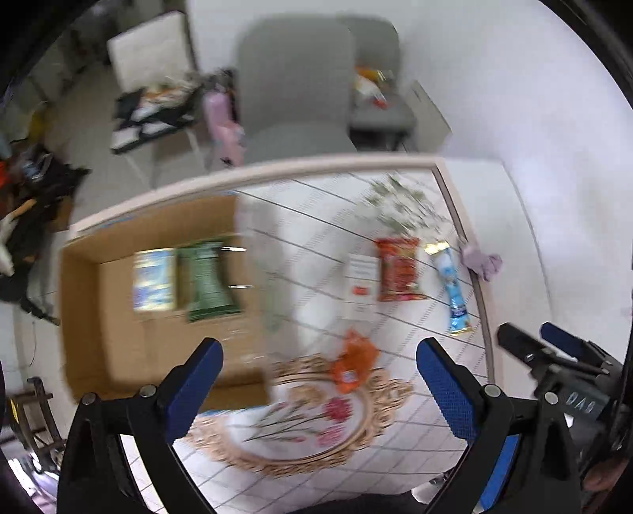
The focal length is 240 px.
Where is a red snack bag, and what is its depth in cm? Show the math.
Position in the image: (398, 269)
Edge pixels: (397, 237), (402, 300)
Span in pixels = sqrt((402 - 397)^2 + (300 - 237)^2) = 63 px
Actual span: about 10.3 cm
Distance = focal length * actual span / span in pixels = 240 * 10.3 / 63 = 39.2 cm
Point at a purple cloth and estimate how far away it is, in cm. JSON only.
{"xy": [483, 265], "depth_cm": 38.8}
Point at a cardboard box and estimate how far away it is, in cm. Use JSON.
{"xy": [119, 316], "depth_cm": 30.4}
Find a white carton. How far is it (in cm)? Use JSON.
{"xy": [360, 277], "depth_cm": 38.1}
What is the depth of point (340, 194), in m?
0.415
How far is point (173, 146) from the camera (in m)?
1.168
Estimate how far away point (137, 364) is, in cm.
29.1
